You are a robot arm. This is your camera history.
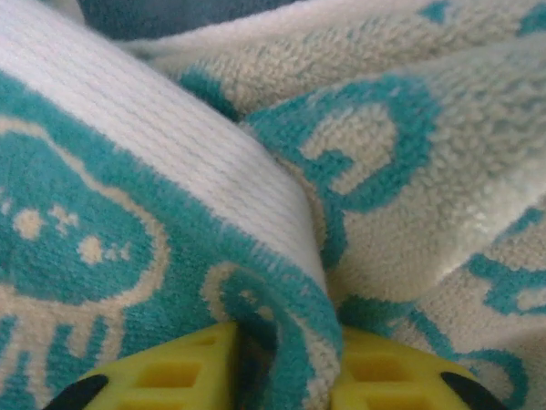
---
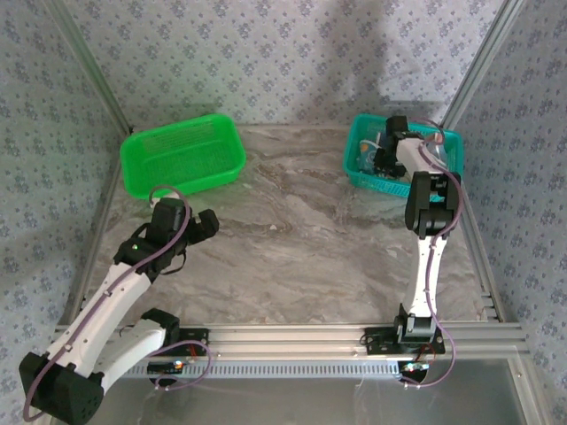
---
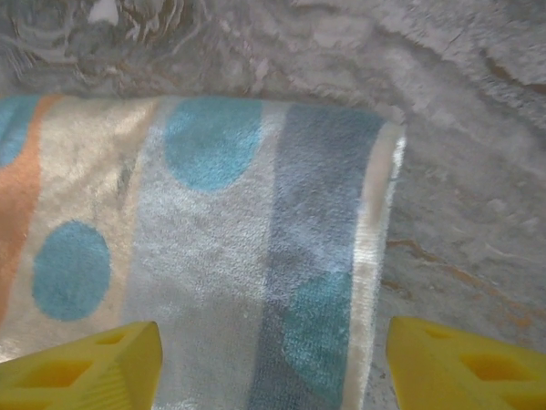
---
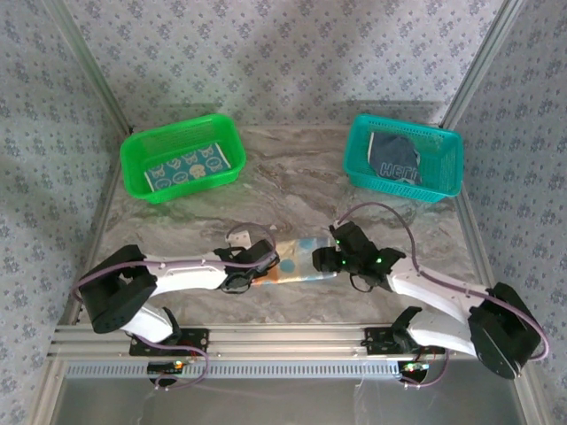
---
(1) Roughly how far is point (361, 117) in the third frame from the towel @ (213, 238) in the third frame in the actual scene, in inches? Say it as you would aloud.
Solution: Three inches
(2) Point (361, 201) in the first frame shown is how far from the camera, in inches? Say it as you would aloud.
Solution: Three inches
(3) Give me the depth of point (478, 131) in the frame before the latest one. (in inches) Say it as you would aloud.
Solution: Five inches
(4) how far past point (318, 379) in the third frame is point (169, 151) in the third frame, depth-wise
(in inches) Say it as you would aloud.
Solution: One inch
